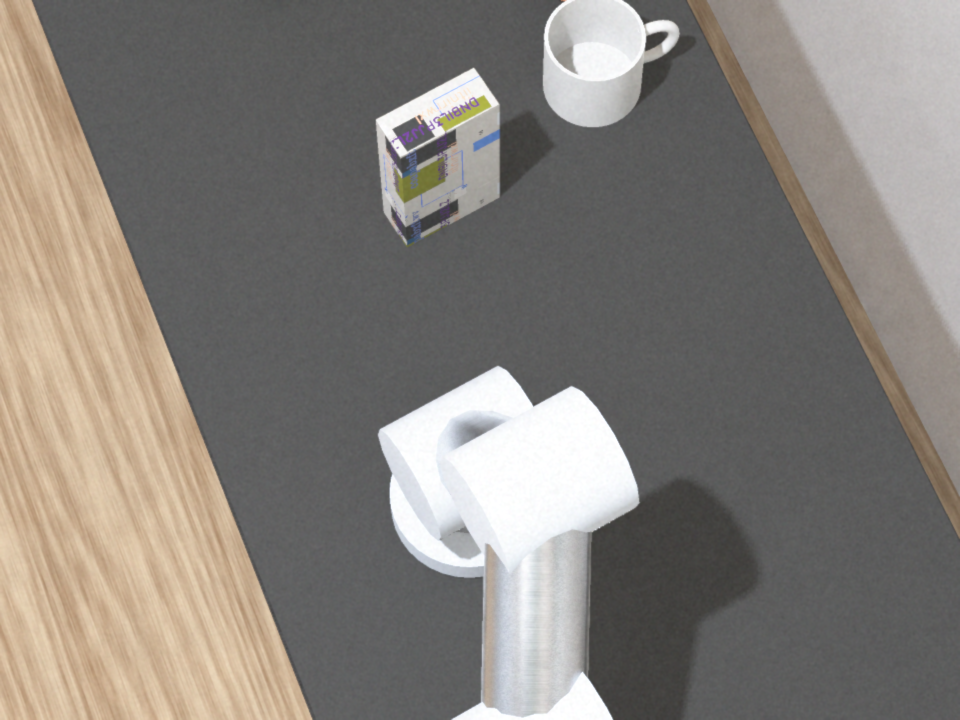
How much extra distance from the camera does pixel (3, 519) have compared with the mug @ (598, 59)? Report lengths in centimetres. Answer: 72cm
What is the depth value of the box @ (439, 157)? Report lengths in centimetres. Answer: 224cm
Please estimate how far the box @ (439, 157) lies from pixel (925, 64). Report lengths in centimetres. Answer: 71cm
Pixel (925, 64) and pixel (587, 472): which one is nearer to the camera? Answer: Pixel (587, 472)
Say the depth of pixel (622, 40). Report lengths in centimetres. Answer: 241cm
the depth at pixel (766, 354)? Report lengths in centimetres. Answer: 231cm
